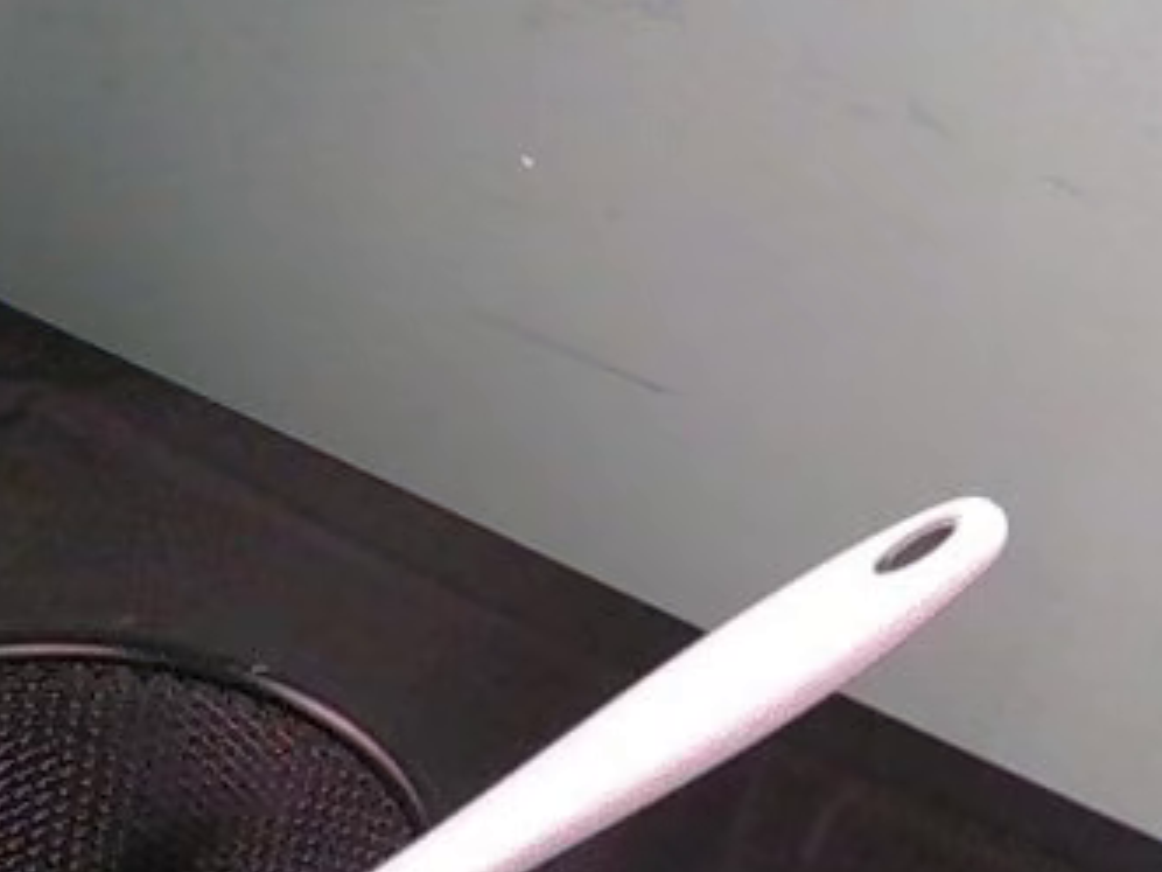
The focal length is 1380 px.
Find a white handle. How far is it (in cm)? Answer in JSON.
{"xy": [827, 625], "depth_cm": 15.4}
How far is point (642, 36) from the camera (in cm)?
69.2
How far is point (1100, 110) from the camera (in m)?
0.639
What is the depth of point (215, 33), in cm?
76.2
